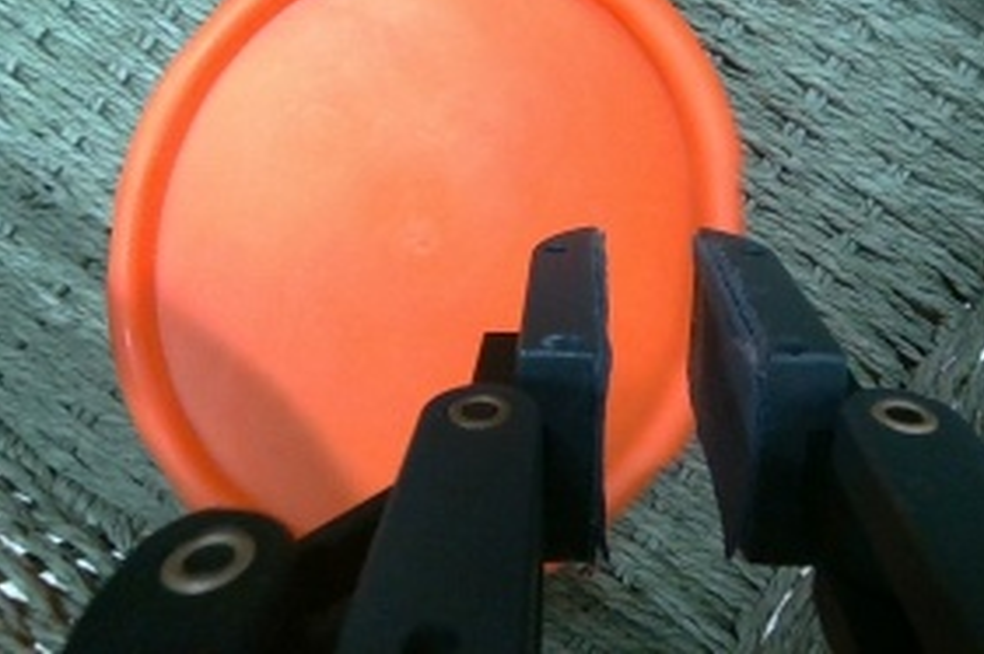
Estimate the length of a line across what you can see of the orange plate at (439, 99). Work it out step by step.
Real span ≈ 14.3 cm
Edge pixels: (117, 218), (737, 218)
Span in pixels = 737 - 117 = 620 px
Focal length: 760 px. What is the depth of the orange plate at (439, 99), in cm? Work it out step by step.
Depth = focal length * real span / span in pixels = 760 * 14.3 / 620 = 17.5 cm
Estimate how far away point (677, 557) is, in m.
0.18
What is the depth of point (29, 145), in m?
0.20
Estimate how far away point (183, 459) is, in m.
0.17
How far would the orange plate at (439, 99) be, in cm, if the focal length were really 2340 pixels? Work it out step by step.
Depth = focal length * real span / span in pixels = 2340 * 14.3 / 620 = 54.0 cm
